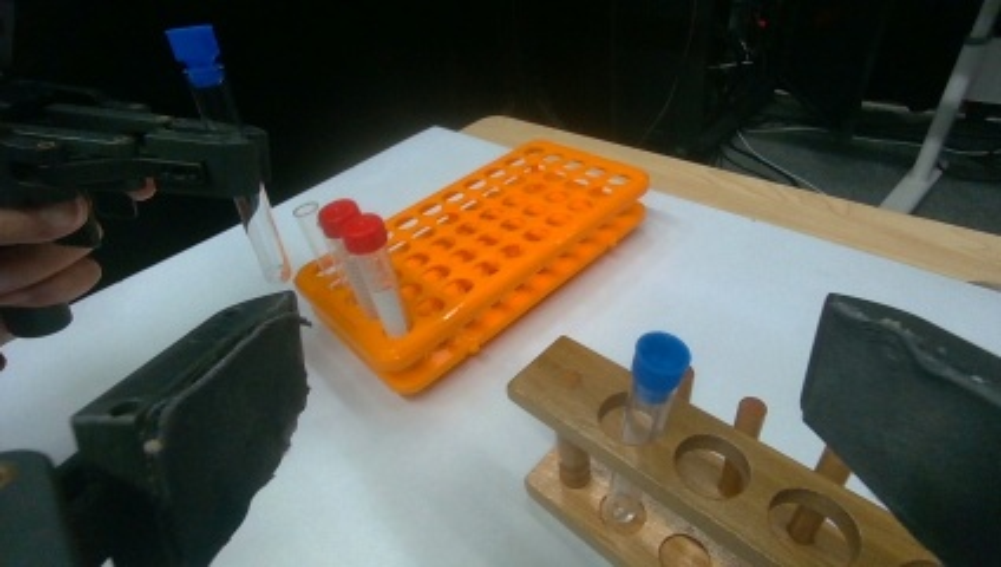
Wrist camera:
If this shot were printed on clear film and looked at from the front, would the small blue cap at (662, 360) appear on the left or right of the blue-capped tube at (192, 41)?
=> Right.
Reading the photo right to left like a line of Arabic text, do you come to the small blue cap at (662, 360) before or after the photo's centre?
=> Before.
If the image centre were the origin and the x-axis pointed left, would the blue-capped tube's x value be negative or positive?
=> Positive.
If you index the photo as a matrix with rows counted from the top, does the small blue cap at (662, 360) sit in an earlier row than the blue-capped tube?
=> No.
